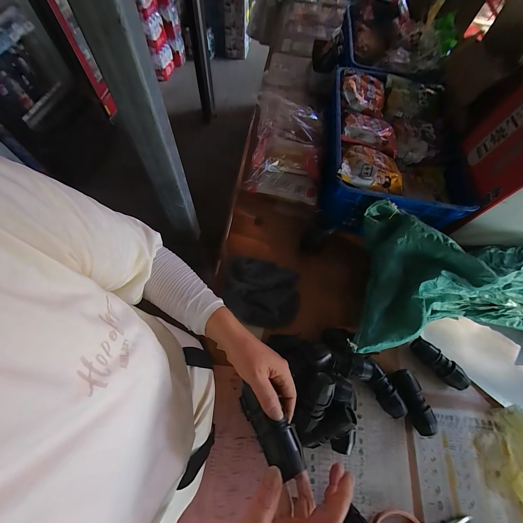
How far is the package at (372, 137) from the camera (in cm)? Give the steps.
Edge pixels: (341, 124), (395, 141)
True size ≈ 15.5 cm
Size in pixels = √((395 − 341)² + (141 − 124)²) = 57 px
Focal length ≈ 240 px
Distance = focal length × true size ÷ size in pixels = 240 × 15.5 ÷ 57 = 65.3 cm
